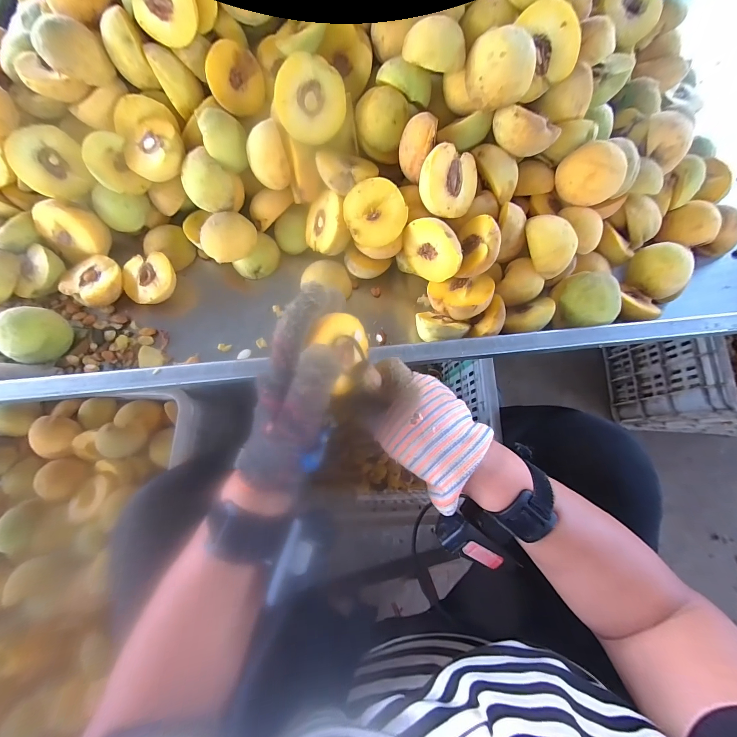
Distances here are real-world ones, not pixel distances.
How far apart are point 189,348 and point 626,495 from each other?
0.538 m

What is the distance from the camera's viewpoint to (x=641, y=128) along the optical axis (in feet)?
1.284

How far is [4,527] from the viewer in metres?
0.482

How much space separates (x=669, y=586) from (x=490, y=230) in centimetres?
33.7

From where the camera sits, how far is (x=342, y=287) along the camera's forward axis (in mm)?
400

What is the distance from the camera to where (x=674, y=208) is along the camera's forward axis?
428 millimetres

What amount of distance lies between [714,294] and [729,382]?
18.5cm

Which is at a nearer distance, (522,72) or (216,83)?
(522,72)

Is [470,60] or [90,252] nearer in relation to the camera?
[470,60]

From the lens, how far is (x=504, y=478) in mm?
245

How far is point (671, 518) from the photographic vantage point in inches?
27.52

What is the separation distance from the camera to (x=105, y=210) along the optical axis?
389 millimetres

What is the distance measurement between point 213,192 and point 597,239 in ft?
1.508

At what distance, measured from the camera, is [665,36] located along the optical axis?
42.7cm

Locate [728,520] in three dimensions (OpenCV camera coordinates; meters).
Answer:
(0.794, 0.335, 0.695)

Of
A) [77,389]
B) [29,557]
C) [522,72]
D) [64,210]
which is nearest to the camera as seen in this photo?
[522,72]

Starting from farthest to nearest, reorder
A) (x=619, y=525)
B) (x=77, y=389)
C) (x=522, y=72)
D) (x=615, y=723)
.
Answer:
(x=77, y=389) → (x=522, y=72) → (x=619, y=525) → (x=615, y=723)

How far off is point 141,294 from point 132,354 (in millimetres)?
74

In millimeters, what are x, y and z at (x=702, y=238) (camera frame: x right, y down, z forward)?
(449, -175, 424)

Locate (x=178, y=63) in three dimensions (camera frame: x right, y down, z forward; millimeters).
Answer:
(-213, -341, 352)

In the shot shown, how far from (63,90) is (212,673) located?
1.891 feet

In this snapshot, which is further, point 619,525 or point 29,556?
point 29,556

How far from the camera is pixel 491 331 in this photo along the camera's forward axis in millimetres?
362
